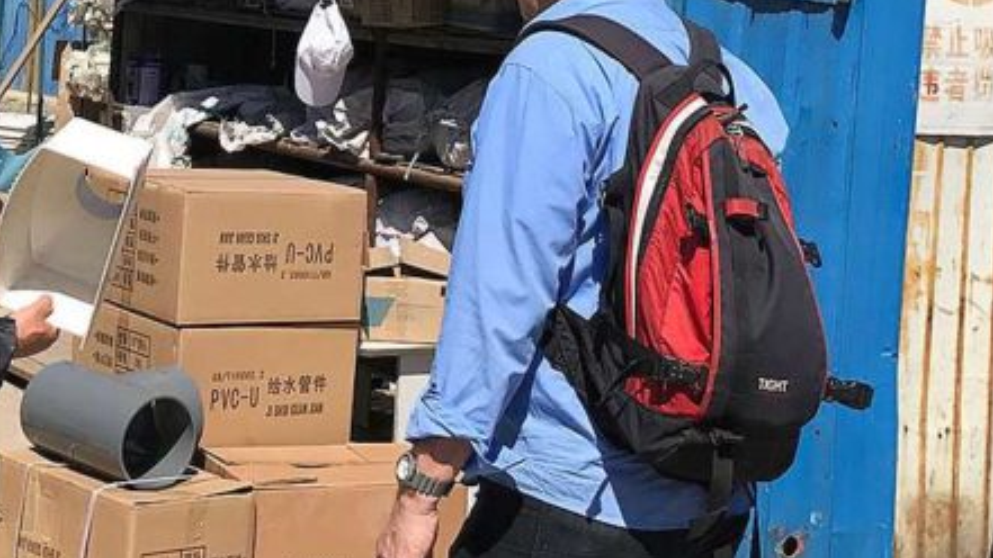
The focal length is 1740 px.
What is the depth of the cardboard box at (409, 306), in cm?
657.4
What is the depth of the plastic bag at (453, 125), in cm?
733.2
